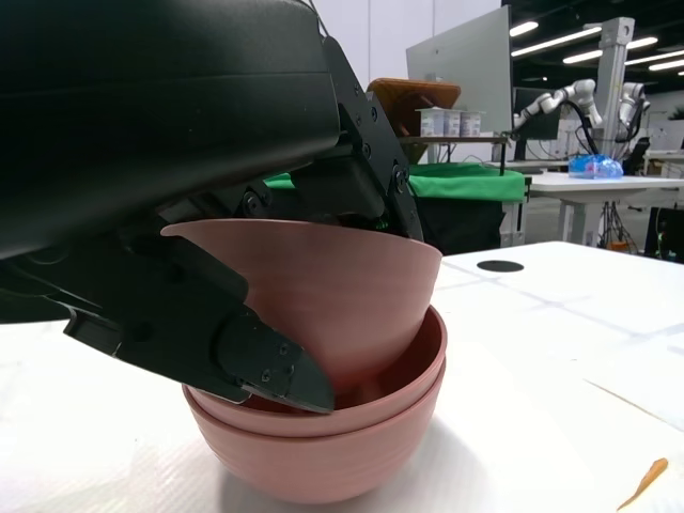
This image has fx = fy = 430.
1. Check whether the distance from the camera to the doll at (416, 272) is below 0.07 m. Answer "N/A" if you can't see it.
N/A
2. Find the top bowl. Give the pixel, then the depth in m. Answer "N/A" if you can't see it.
(331, 290), 0.129 m
